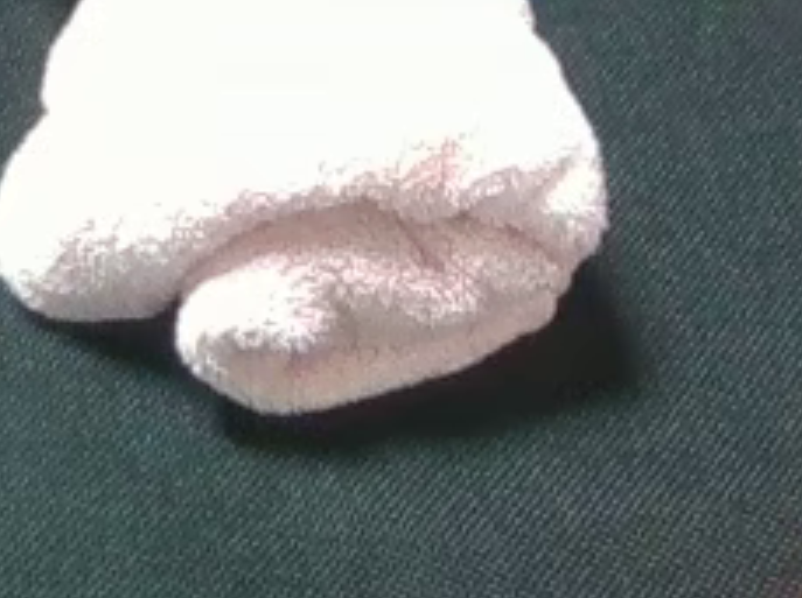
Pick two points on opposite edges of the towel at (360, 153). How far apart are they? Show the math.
Actual size: about 10.6 cm
Opposite edges: (72, 24), (586, 255)
Size in pixels = sqrt((586 - 72)^2 + (255 - 24)^2) = 564 px
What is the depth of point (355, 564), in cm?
38.6
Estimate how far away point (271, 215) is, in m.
0.368
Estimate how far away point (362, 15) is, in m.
0.374
